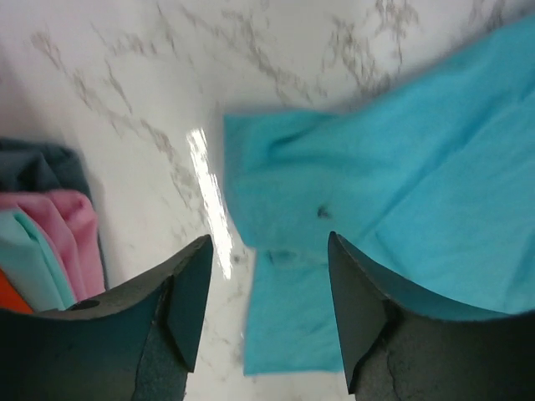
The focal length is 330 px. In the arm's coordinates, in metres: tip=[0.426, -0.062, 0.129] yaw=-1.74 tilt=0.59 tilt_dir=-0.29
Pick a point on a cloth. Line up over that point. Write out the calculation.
Cloth: at (30, 266)
Where the gripper would land: (259, 188)
Gap right in the image ≈ -0.137 m
Gap up in the image ≈ -0.030 m
Image right, in the arm's axes = (cos(yaw), sin(yaw)) = (cos(-1.74), sin(-1.74)) = (-0.168, -0.986)
Image up, in the arm's axes = (-sin(yaw), cos(yaw)) = (0.986, -0.168)
Move = gap right · image right + gap up · image up = -0.137 · (-0.168, -0.986) + (-0.030) · (0.986, -0.168) = (-0.007, 0.140) m
New position = tip + move = (0.426, -0.062) + (-0.007, 0.140) = (0.419, 0.078) m
Distance to move = √((-0.007)² + 0.140²) = 0.140 m
Lined up to begin with (within 0.02 m)? 0.140 ≥ 0.02, so no
